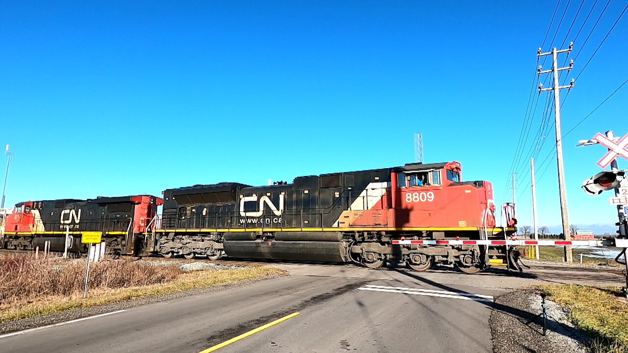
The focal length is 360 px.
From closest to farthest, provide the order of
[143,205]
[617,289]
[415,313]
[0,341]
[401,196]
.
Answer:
[0,341], [415,313], [617,289], [401,196], [143,205]

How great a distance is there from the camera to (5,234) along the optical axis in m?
28.5

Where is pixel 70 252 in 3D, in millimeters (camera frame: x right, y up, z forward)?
(-16766, -5217, 24562)

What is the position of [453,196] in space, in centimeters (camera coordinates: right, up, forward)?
(544, -80, 1397)

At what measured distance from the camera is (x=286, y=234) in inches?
687

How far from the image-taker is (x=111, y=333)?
19.0 feet

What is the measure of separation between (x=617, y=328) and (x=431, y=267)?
9.92m

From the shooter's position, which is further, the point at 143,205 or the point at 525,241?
the point at 143,205

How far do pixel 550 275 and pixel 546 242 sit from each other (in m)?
3.27

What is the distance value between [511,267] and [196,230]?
15763mm

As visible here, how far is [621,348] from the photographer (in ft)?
15.1

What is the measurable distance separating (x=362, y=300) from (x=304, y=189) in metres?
9.63

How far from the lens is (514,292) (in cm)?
948

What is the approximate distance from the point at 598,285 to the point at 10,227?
121ft

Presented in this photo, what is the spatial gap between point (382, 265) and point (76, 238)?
21074 millimetres

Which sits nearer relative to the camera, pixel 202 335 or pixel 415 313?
pixel 202 335

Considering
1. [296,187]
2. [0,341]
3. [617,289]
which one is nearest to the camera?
[0,341]

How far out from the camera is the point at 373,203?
614 inches

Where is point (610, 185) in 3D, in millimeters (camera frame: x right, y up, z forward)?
(4837, -148, 5820)

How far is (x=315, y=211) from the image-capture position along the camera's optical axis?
56.0 feet

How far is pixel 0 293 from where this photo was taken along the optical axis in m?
8.43

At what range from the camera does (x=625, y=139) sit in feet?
18.5

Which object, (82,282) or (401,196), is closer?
(82,282)
